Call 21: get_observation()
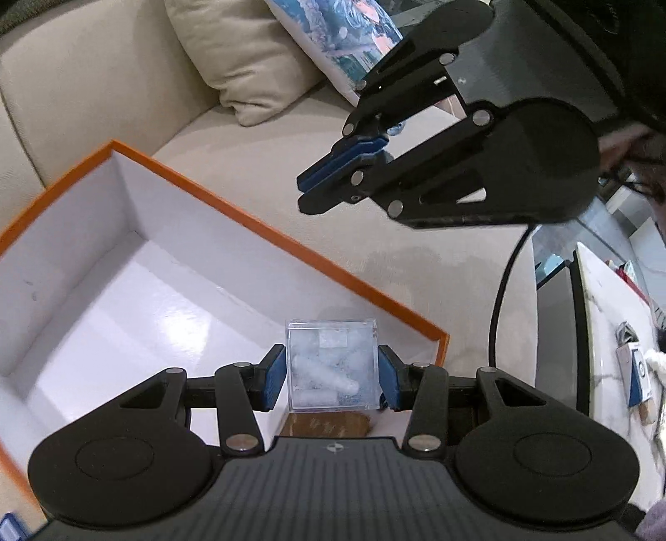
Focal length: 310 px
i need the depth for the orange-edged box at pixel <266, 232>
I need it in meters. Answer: roughly 0.190m
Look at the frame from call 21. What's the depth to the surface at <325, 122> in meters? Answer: roughly 0.452m
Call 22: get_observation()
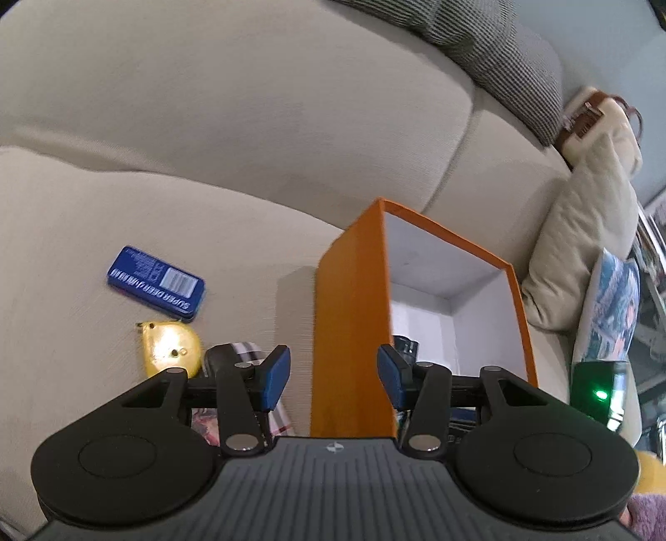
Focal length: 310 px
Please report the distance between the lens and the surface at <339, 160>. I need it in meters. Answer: roughly 0.377m
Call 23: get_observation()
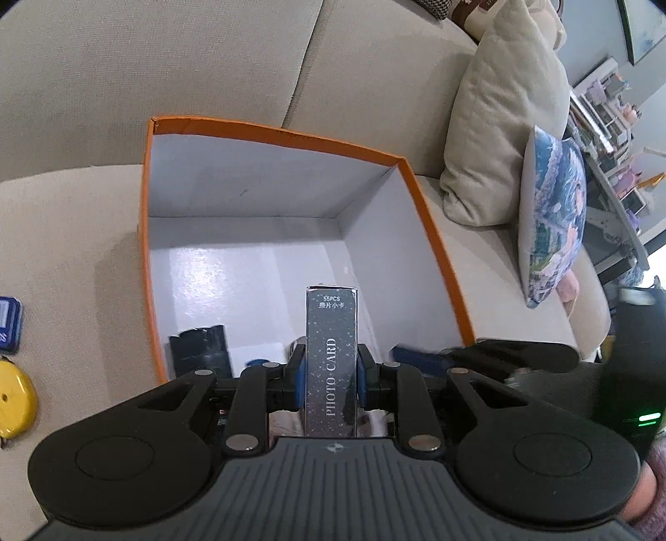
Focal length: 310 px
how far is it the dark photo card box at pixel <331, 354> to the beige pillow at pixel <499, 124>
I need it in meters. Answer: roughly 0.467m
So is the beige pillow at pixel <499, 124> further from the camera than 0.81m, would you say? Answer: nope
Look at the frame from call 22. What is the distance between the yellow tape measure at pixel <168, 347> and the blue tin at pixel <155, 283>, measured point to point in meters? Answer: roughly 0.059m
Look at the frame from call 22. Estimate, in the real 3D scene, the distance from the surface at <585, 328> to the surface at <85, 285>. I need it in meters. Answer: roughly 0.791m
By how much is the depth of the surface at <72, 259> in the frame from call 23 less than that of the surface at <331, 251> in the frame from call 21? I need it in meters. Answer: 0.132m
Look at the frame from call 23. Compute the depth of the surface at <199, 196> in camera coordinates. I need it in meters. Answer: roughly 0.232m
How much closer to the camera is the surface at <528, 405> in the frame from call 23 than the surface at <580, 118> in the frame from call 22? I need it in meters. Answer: 0.421m
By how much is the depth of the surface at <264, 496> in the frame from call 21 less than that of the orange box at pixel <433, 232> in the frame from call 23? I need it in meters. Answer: 0.209m
